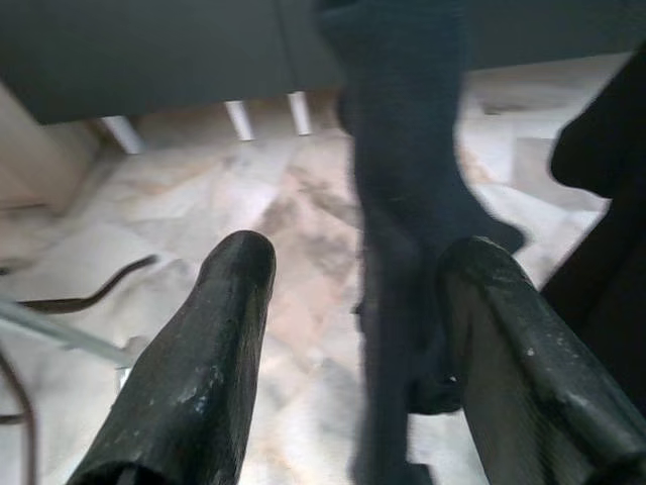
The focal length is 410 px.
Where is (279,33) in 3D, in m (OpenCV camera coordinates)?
(-0.093, -0.462, 0.867)

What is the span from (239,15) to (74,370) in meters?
0.84

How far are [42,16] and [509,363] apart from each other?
1.12 m

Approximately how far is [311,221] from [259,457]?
540 mm

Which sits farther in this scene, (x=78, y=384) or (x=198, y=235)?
(x=198, y=235)

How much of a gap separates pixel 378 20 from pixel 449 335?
69 mm

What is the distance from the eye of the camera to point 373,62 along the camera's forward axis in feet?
0.27

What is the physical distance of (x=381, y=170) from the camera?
92mm

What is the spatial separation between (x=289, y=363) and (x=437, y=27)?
0.80 metres

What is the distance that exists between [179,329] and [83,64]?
112.0 centimetres

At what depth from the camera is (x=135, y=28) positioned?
0.86 m

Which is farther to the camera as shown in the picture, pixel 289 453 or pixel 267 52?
pixel 267 52

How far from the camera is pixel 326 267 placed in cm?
93.9

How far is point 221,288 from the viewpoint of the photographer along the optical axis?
7.0 cm

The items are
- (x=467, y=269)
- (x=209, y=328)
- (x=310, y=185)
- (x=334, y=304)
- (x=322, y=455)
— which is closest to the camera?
(x=209, y=328)

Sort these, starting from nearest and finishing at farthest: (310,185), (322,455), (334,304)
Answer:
(322,455)
(334,304)
(310,185)

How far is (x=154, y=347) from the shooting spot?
0.06 meters

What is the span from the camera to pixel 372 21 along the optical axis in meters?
0.08

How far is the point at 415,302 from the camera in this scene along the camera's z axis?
0.323ft

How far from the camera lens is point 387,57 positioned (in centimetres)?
8.2

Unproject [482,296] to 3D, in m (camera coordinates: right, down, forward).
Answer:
(0.030, 0.009, 0.074)

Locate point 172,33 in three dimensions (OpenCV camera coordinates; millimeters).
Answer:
(-327, -465, 870)

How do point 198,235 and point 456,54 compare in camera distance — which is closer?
point 456,54
